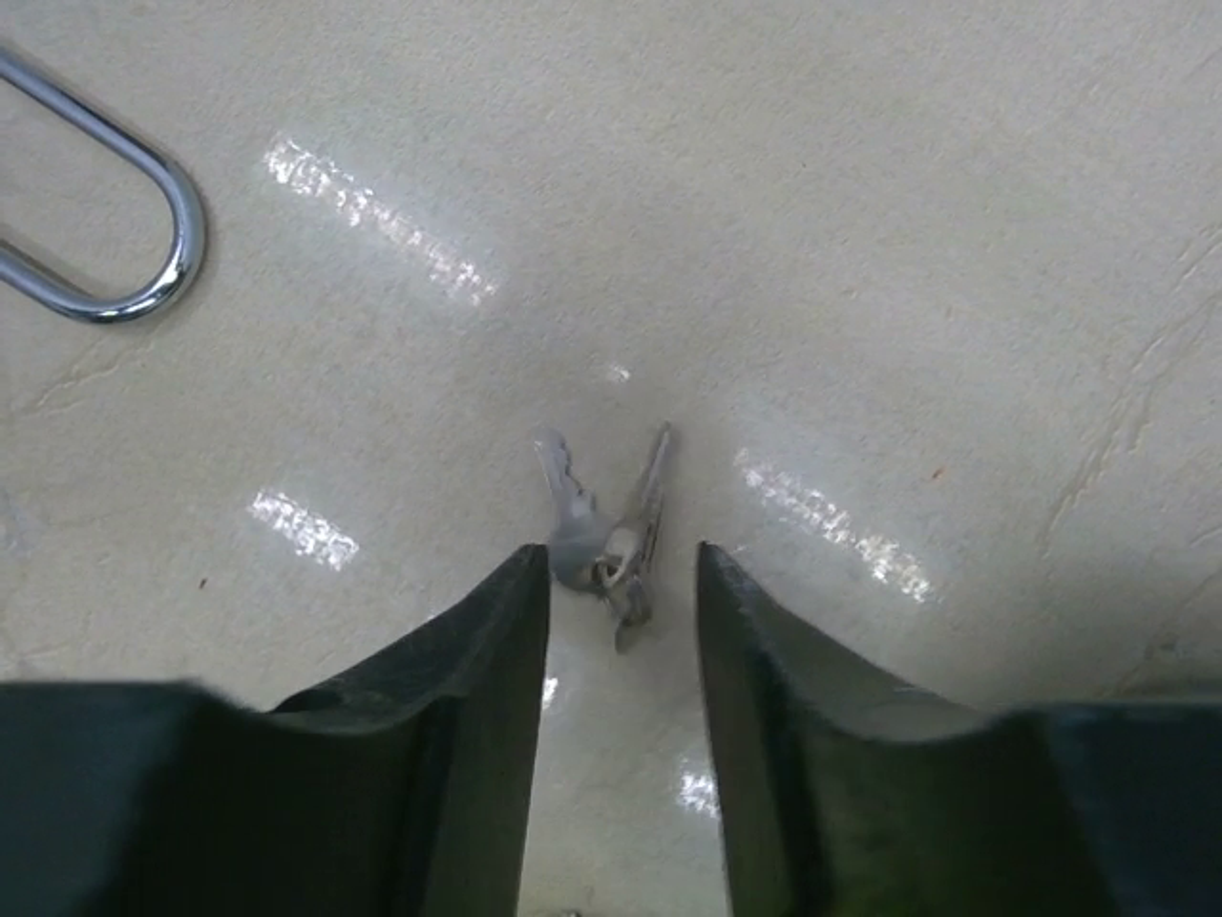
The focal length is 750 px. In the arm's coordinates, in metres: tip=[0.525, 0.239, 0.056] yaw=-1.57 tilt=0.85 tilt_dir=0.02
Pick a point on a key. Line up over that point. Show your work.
Key: pixel (579, 533)
Going straight down, the gripper lands at: (623, 539)
Gap right in the image ≈ -0.011 m
Gap up in the image ≈ 0.002 m
Image right, in the arm's axes = (cos(yaw), sin(yaw)) = (cos(-1.57), sin(-1.57)) = (0.001, -1.000)
Image up, in the arm's axes = (-sin(yaw), cos(yaw)) = (1.000, 0.001)
Move = gap right × image right + gap up × image up = -0.011 × (0.001, -1.000) + 0.002 × (1.000, 0.001) = (0.002, 0.011) m
New position = tip + move = (0.525, 0.239) + (0.002, 0.011) = (0.527, 0.250) m
Length of the move = √(0.002² + 0.011²) = 0.011 m
Lined up already (within 0.02 m)? 0.011 < 0.02, so yes
